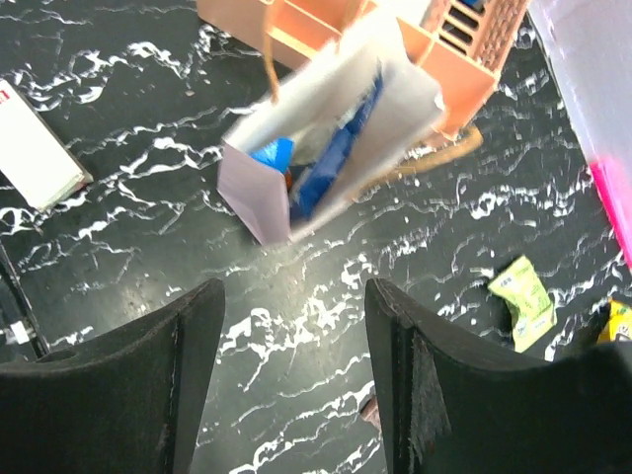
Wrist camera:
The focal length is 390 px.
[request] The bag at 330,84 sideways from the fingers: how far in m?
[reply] 0.022 to the right
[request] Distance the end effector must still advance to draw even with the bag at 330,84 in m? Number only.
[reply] 0.198
